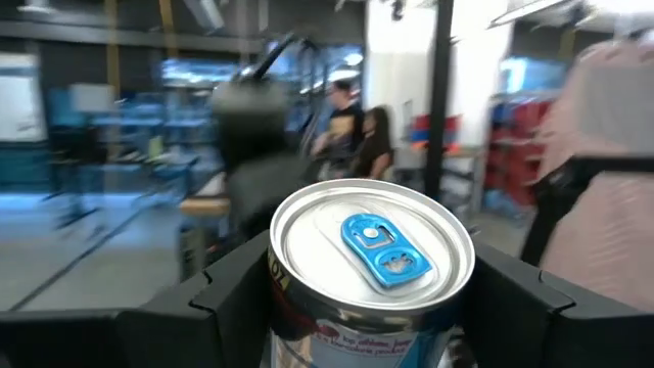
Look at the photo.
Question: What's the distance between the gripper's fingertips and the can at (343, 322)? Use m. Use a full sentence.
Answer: The separation between the fingertips and the can at (343, 322) measures 0.036 metres.

